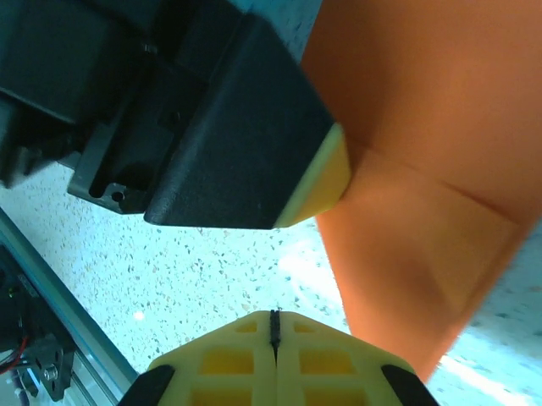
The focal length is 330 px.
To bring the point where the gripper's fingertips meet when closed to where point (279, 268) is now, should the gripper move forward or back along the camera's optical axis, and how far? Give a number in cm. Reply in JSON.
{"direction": "forward", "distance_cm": 6.0}

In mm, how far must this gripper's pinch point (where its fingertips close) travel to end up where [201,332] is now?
112

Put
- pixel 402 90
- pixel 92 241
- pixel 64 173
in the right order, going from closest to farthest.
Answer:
pixel 402 90 → pixel 92 241 → pixel 64 173

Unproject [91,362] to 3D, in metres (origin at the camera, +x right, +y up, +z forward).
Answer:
(-0.155, -0.134, 0.282)

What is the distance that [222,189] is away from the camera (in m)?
0.09

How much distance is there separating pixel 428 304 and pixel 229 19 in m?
0.11

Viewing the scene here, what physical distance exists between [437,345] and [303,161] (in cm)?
8.1

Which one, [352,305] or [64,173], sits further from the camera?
[64,173]

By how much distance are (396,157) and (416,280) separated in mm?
44

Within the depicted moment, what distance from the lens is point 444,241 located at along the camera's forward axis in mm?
110

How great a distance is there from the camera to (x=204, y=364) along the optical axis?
0.218 ft

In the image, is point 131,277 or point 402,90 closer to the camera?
point 402,90

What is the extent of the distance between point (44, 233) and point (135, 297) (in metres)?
0.16

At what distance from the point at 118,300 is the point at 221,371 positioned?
0.20 meters

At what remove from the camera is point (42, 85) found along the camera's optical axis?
5.4 centimetres

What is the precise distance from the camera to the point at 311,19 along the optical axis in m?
0.13

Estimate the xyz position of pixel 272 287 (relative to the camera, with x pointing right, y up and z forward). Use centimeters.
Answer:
(0.0, -3.8, 15.7)

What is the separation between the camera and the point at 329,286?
138 mm

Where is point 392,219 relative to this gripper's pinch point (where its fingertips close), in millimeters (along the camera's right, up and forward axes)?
(42, 30, 27)

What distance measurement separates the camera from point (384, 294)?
0.407 ft

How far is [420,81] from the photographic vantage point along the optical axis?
0.11 meters

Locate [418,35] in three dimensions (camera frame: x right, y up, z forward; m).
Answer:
(0.049, 0.057, 0.110)

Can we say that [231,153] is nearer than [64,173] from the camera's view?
Yes

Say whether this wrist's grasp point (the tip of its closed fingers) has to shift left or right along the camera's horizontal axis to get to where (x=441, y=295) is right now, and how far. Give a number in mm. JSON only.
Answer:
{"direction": "right", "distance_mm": 56}

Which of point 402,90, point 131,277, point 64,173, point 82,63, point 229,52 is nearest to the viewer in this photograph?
point 82,63

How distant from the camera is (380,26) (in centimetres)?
11.7

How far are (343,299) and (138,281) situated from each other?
5.94 inches
